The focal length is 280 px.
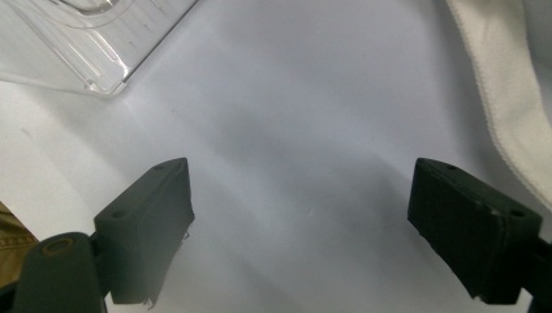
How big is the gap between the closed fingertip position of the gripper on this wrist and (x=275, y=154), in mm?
19

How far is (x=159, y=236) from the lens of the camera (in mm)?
74

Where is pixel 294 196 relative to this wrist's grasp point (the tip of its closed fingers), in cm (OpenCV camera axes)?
(0.0, 1.2, 1.6)

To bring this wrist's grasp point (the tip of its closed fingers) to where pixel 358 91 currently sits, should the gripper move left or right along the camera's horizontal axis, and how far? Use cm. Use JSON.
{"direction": "right", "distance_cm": 2.7}

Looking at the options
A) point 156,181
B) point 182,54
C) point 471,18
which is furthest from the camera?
point 182,54

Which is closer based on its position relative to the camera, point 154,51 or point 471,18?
point 471,18

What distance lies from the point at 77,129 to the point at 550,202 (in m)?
0.199

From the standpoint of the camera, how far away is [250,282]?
0.134 m

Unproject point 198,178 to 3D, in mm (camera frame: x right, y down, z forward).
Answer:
(-36, 10, 133)

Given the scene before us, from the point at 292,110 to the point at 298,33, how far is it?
0.108 ft

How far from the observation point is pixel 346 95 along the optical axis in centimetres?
12.2

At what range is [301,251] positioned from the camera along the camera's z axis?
0.130 metres

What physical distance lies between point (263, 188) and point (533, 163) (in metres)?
0.103

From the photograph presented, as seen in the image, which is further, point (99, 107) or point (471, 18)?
point (99, 107)

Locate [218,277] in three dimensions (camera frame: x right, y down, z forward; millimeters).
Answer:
(-28, 58, 136)

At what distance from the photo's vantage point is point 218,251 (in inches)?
5.31

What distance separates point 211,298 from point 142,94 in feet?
0.337

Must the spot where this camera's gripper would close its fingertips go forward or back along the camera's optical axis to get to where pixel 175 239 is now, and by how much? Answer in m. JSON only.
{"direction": "back", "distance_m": 0.029}

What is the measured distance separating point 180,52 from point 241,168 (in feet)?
0.195

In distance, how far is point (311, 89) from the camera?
0.404 feet

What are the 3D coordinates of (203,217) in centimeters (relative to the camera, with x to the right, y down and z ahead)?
(-3.4, 2.9, 13.4)

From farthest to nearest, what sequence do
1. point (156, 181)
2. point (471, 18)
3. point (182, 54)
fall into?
point (182, 54)
point (471, 18)
point (156, 181)

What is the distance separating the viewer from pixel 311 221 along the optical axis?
0.128m

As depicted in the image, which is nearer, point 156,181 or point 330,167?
point 156,181

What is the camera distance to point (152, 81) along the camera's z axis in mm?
131

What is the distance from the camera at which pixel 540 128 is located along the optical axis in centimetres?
10.4
